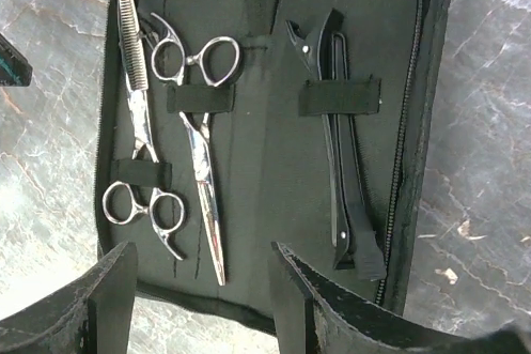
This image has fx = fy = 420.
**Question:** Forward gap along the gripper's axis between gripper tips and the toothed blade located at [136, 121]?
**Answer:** 5.0 inches

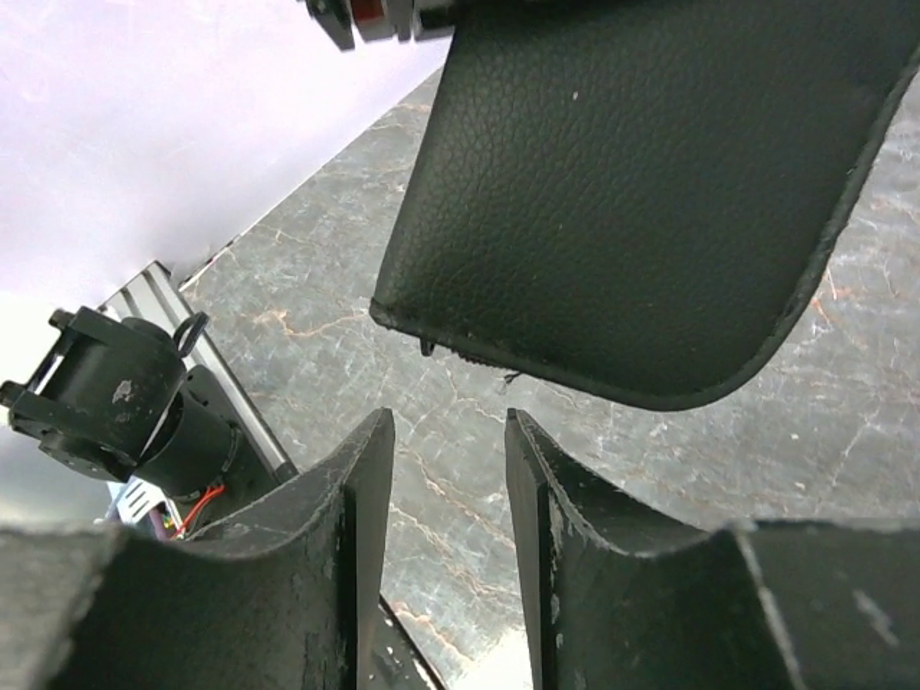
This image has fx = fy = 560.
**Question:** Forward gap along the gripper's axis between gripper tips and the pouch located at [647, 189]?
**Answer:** 0.6 inches

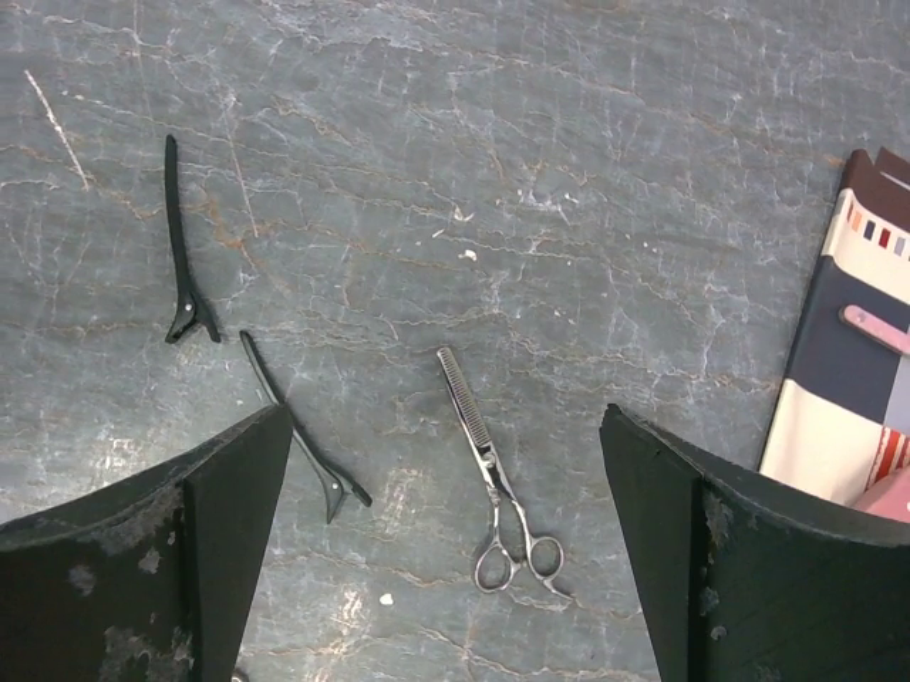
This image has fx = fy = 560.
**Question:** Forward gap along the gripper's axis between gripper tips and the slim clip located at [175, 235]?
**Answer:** 6.1 inches

